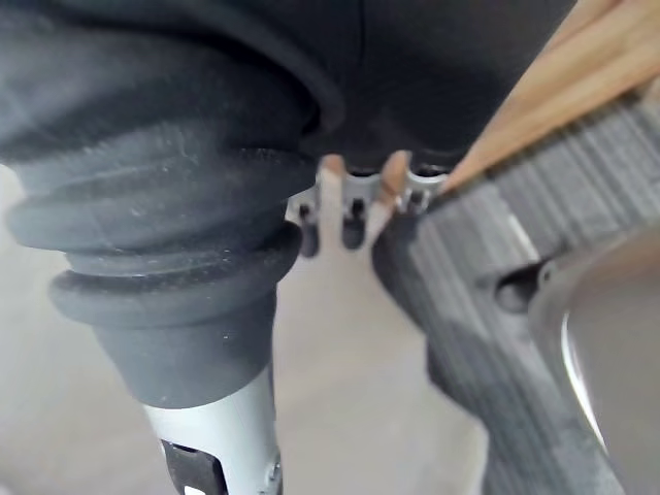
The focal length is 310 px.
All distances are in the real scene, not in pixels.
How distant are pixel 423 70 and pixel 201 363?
0.08 meters

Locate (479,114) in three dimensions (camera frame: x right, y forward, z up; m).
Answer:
(0.043, 0.085, 0.040)

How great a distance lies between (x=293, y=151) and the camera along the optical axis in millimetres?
66

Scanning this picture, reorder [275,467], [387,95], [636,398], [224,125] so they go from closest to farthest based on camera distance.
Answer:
[224,125], [387,95], [275,467], [636,398]

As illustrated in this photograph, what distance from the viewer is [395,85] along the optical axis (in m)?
0.07

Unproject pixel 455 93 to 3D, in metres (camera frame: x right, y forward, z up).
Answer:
(0.033, 0.077, 0.042)

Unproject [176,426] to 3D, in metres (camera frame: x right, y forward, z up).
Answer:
(-0.036, 0.077, -0.041)

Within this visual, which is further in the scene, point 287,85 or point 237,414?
point 237,414

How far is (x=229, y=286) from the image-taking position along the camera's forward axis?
0.06 m

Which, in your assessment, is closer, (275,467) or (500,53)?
(500,53)

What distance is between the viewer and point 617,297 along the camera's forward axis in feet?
0.58

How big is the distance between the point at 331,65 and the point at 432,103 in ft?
0.11

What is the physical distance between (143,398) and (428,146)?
0.346 feet

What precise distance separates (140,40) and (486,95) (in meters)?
0.08

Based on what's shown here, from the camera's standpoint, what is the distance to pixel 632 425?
0.537ft

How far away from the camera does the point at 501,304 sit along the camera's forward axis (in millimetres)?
526

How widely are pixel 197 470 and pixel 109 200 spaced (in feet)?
0.24

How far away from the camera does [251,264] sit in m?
0.06

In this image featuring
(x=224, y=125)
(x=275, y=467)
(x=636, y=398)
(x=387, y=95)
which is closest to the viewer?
(x=224, y=125)

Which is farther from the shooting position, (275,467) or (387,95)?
(275,467)

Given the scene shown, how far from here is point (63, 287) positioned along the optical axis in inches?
2.40

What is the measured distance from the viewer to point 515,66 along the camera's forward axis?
0.232 ft

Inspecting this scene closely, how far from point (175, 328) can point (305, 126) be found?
0.170ft
